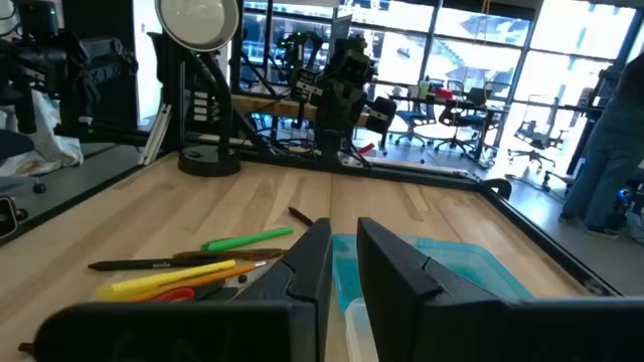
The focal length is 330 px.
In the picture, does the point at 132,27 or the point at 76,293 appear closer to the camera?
the point at 76,293

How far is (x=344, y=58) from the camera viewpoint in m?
0.585

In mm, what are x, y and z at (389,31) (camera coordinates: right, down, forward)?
(899, -1925, 4181)

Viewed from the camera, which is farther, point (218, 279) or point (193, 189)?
point (193, 189)

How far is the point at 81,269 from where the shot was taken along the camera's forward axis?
0.342 metres

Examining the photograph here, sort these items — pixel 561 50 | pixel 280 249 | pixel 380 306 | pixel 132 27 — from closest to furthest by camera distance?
pixel 380 306 < pixel 280 249 < pixel 132 27 < pixel 561 50

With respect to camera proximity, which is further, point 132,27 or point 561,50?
point 561,50

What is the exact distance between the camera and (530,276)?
17.74 inches

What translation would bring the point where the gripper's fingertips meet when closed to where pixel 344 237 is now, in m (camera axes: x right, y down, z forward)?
(0.025, 0.063, 0.365)

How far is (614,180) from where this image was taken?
2493 mm

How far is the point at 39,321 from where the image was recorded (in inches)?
10.96

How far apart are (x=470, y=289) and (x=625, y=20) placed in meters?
5.372

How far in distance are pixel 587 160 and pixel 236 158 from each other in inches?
119.69

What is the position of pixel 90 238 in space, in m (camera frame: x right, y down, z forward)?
(-0.280, 0.070, 0.394)

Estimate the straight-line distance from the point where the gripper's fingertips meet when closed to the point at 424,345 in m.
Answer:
0.052

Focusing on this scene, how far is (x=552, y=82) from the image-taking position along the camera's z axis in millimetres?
4072

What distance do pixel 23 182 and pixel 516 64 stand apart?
488.4 centimetres

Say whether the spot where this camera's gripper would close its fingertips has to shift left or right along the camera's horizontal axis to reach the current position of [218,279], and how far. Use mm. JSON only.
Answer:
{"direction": "left", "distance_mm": 122}

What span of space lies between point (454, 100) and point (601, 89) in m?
1.417

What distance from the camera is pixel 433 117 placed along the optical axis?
161.83 inches

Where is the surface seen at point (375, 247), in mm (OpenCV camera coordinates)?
(15, 17, 85)

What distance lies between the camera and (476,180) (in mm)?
782

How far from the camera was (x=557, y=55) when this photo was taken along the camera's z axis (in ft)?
13.083

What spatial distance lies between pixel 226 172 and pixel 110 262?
318 mm

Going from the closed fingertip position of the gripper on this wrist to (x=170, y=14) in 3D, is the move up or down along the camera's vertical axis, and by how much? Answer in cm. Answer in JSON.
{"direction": "up", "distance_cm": 27.8}

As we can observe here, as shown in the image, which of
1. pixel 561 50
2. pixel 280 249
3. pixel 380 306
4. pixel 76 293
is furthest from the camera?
pixel 561 50

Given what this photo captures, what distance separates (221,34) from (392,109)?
318 mm
